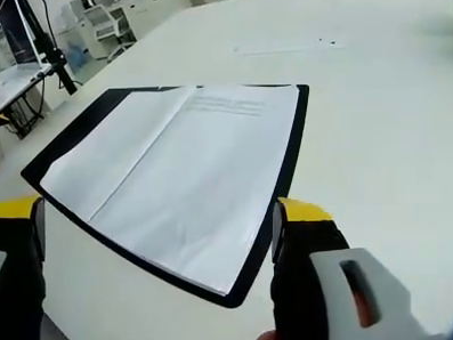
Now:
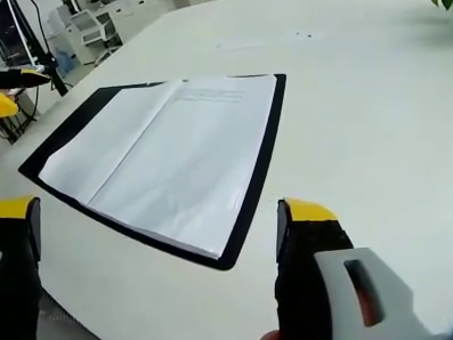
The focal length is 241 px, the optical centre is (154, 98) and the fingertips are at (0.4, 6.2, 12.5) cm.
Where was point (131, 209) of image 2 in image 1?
[136, 233]
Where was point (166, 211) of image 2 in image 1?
[173, 239]
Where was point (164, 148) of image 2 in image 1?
[175, 164]
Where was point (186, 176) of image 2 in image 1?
[198, 199]
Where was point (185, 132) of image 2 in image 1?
[198, 147]
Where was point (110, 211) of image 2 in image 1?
[112, 233]
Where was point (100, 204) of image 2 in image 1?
[103, 224]
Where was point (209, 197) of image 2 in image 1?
[221, 227]
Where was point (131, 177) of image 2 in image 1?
[138, 195]
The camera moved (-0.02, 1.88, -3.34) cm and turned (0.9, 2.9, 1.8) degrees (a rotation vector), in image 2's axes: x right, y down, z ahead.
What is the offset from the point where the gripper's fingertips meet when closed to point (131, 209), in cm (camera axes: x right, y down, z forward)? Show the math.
In image 1: (136, 233)
Lens distortion: too large to triangulate
Estimated depth: about 25.7 cm
Right of the camera: about -2.6 cm
Down from the camera: about 12.8 cm
From the fingertips = (right, down, depth) - fingertips = (-2.6, 12.8, 25.7) - (0.4, 6.2, 12.5) = (-3.0, 6.6, 13.2) cm
Between the fingers? no
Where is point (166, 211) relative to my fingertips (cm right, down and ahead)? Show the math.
In image 1: (173, 239)
Lens distortion: too large to triangulate
Estimated depth: about 23.5 cm
Right of the camera: about 1.2 cm
Down from the camera: about 11.9 cm
From the fingertips = (right, down, depth) - fingertips = (1.2, 11.9, 23.5) - (0.4, 6.2, 12.5) = (0.8, 5.7, 11.0) cm
Between the fingers? no
